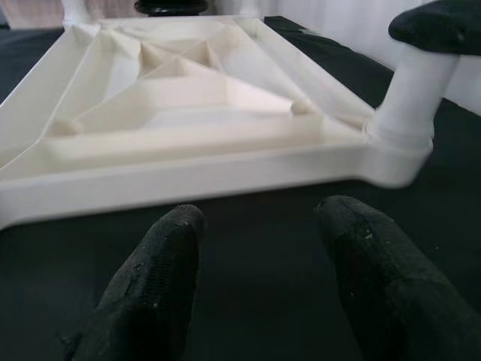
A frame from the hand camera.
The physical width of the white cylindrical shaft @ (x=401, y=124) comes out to 3.5 centimetres.
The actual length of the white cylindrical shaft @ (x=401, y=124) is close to 6.9 centimetres.
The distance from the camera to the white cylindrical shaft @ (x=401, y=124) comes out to 22.0 centimetres.
